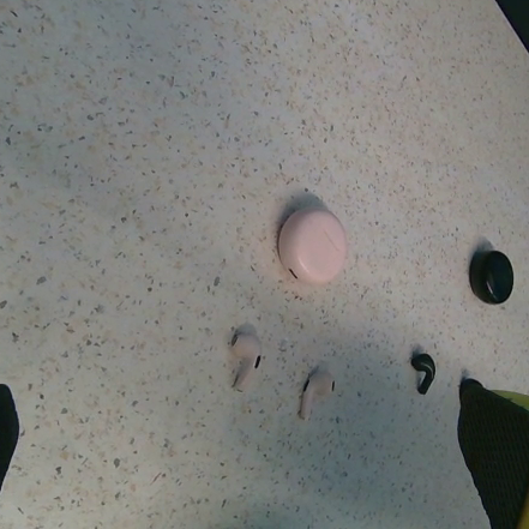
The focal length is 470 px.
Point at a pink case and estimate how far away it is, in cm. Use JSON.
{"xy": [313, 247], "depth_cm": 28.3}
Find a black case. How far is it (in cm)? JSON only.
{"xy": [491, 275], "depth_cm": 40.7}
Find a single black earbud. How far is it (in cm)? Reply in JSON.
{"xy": [427, 368], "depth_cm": 36.1}
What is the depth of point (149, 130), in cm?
24.7
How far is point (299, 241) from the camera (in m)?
0.280
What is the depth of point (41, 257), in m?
0.213
